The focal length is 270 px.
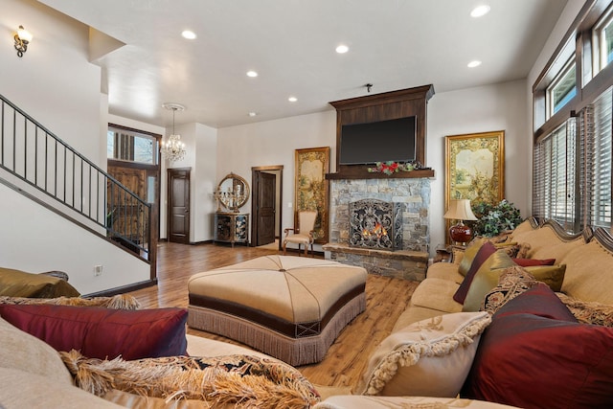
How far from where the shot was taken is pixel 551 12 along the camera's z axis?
112 inches

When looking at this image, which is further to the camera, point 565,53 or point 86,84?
point 86,84

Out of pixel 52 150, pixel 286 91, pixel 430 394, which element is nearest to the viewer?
pixel 430 394

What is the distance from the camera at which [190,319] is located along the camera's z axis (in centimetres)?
247

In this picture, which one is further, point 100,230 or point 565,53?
point 100,230

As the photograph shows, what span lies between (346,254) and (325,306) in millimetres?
2963

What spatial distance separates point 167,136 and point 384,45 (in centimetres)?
637

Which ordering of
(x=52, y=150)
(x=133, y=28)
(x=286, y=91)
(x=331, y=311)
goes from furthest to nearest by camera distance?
(x=286, y=91) > (x=52, y=150) > (x=133, y=28) > (x=331, y=311)

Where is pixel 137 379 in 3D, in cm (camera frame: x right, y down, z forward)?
(-38, 40, 62)

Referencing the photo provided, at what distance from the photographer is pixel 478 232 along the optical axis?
4.22m

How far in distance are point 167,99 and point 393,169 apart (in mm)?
4598

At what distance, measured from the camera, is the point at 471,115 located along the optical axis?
4.61 meters

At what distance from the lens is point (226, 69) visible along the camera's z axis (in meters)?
4.19

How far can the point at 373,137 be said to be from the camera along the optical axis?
5078mm

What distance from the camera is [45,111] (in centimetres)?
369

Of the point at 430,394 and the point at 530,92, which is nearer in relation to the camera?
the point at 430,394

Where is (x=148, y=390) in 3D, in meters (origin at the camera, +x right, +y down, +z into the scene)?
(-0.35, 0.41, 0.61)

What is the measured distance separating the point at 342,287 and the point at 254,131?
18.1 feet

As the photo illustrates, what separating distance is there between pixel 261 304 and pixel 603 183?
2711 mm

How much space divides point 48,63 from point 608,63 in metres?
5.99

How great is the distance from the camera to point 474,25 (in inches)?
120

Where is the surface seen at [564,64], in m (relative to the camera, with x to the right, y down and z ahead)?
(2.78, -1.51, 2.95)

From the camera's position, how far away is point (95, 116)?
4.16 meters
